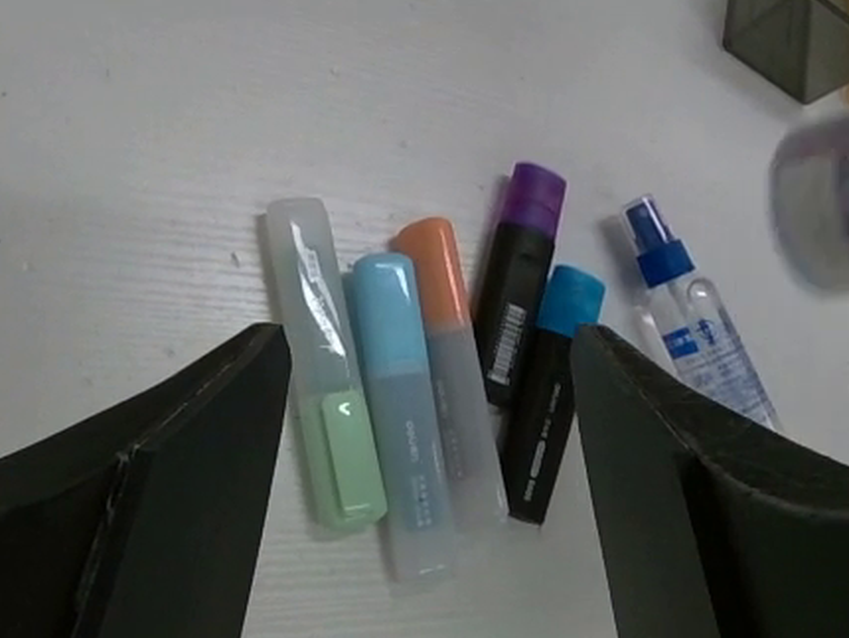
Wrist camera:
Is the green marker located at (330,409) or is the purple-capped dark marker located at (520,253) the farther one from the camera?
purple-capped dark marker
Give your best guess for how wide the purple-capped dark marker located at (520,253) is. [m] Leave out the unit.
0.025
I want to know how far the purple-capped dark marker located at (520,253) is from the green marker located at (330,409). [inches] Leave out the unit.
4.1
